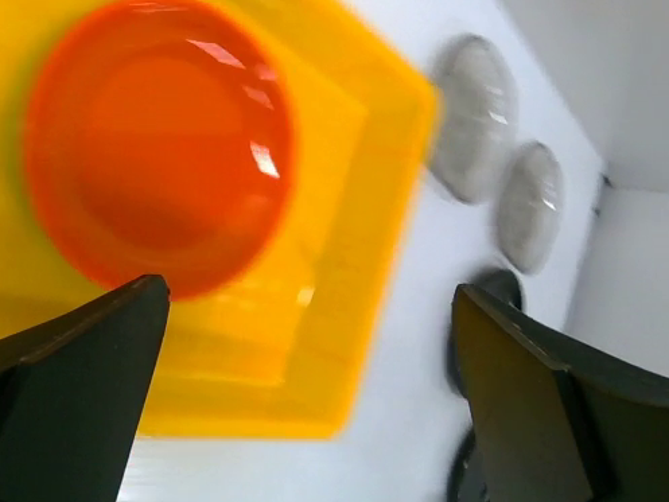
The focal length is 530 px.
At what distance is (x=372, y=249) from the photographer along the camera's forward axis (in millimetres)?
366

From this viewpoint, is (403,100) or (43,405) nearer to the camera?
(43,405)

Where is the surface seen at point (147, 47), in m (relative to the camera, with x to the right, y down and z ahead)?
(-0.091, -0.099, 0.252)

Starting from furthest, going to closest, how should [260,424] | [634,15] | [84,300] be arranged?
[634,15]
[260,424]
[84,300]

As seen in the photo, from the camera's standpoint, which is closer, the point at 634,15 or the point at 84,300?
the point at 84,300

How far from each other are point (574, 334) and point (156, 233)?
78.3cm

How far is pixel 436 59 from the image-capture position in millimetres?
458

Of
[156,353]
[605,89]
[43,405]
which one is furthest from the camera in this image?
[605,89]

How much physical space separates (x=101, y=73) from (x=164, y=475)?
0.237m

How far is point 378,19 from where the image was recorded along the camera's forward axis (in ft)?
1.303

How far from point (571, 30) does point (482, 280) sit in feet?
0.890

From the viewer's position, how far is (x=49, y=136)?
0.225 m

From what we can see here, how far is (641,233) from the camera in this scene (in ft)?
2.789

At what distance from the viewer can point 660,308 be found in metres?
0.805

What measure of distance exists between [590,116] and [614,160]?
145mm

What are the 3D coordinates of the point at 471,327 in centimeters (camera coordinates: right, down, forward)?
(3.3, 1.8, 12.9)

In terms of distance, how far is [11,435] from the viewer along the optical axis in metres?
0.079

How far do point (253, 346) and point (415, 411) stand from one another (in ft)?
0.772

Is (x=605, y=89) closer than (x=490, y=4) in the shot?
No

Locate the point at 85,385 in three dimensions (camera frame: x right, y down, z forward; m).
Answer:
(-0.048, 0.026, 0.102)

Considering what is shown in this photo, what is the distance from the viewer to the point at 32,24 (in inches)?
9.09

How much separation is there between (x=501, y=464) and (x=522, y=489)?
0.038ft

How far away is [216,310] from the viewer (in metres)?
0.330
